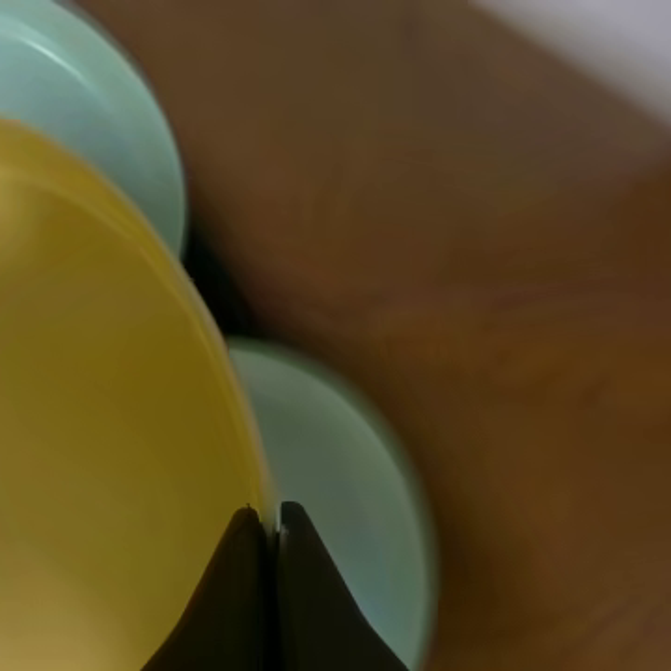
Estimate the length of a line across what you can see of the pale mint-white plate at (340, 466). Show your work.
Physical size ≈ 17.8 cm
Opposite edges: (245, 341), (435, 604)
Size in the image = √((435 − 245)² + (604 − 341)²) = 324 px
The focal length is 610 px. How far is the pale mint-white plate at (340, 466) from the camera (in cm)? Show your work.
Depth = focal length × physical size ÷ size in the image = 610 × 17.8 ÷ 324 = 33.5 cm
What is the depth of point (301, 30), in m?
0.397
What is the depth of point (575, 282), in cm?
46.8
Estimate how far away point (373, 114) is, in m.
0.410
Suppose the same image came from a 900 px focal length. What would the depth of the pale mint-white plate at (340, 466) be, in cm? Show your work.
Depth = focal length × physical size ÷ size in the image = 900 × 17.8 ÷ 324 = 49.4 cm
